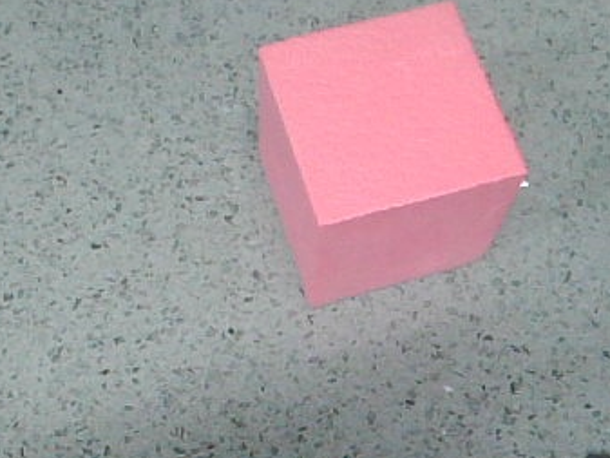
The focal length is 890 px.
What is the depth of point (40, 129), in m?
0.305
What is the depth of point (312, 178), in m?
0.237
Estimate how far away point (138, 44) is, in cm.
31.8
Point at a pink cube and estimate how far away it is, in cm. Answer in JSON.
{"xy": [393, 162], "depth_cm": 23.9}
